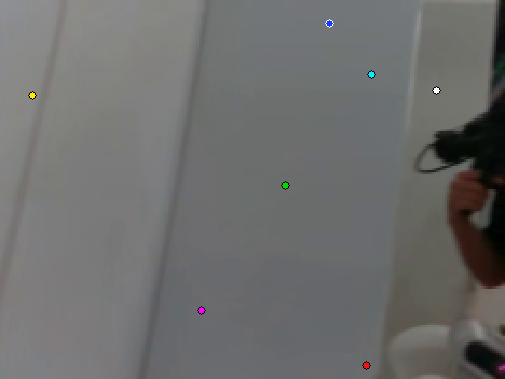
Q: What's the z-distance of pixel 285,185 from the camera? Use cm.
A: 87.2cm
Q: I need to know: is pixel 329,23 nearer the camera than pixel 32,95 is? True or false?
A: False
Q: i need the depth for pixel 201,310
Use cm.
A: 86.2cm
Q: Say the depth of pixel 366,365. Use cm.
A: 78.5cm
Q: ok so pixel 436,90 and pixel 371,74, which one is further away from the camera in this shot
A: Pixel 436,90
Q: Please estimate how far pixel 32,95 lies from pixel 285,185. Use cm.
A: 47.2cm
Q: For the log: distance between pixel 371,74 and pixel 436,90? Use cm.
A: 50.0cm
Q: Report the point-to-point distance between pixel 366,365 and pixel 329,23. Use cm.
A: 60.2cm
